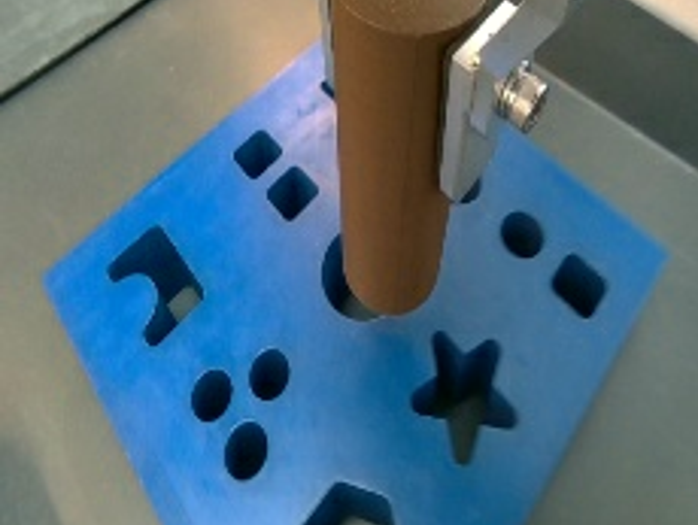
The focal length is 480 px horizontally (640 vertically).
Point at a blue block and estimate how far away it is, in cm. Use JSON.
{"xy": [256, 417], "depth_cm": 20.5}
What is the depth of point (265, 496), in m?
0.190
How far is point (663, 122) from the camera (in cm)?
32.8
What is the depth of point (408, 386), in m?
0.209
